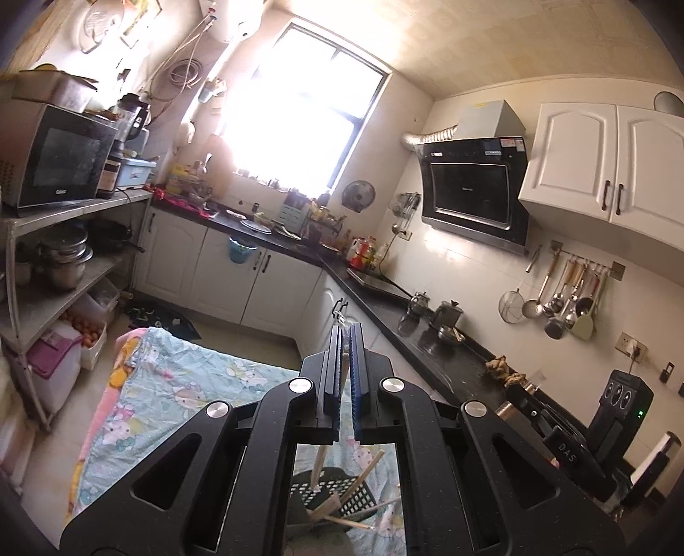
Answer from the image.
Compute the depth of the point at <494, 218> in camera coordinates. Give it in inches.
around 47.7 in
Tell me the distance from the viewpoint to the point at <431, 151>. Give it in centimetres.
around 149.9 cm
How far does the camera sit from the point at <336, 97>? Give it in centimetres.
around 206.4 cm
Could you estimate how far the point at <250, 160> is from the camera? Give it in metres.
around 1.974 m
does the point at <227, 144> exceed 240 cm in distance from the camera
no
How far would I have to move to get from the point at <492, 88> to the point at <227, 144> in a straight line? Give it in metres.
around 2.248 m
